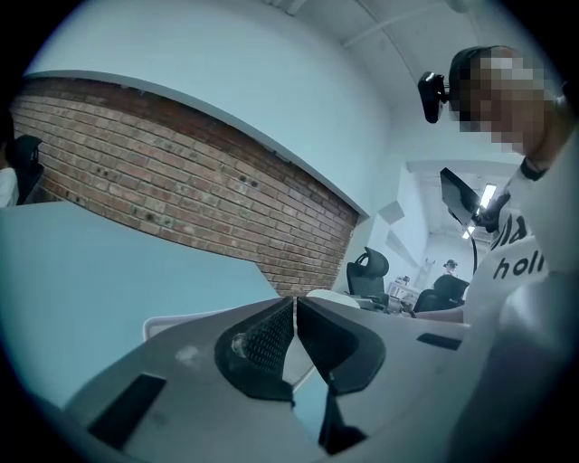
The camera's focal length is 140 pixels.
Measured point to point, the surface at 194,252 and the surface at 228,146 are 0.58 m apart.
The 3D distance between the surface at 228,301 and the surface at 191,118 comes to 0.86 m.
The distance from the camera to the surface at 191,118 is 0.49 m.
